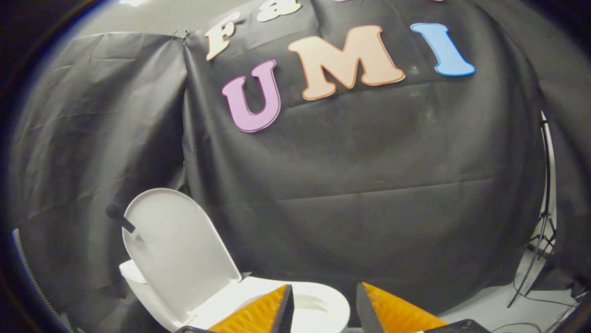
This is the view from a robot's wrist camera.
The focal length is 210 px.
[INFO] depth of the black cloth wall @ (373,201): 61 cm.
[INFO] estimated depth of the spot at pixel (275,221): 77 cm.
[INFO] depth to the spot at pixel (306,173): 71 cm.
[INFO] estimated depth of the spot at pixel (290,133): 75 cm.
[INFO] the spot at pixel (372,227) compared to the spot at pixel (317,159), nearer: The spot at pixel (372,227).
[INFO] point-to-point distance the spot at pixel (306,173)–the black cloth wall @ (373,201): 25 cm.
